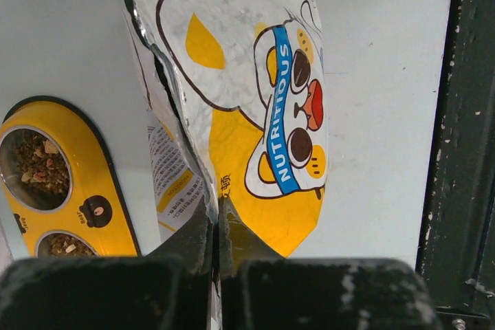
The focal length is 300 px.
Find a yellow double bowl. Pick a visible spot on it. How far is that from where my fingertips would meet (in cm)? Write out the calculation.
Where the fingertips would meet: pixel (217, 200), depth ≈ 14.9 cm
Yellow double bowl: pixel (89, 216), depth ≈ 44.3 cm
Ahead = object depth - fingertip depth = 44.3 - 14.9 = 29.4 cm
Right of the fingertips ≈ -19.7 cm
Down from the fingertips ≈ 6.0 cm
Straight-line distance = √(ahead² + right² + down²) = √(29.4² + (-19.7)² + 6.0²) = 35.9 cm
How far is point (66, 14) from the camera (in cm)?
40.2
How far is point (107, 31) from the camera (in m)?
0.395
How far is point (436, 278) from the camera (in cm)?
38.2
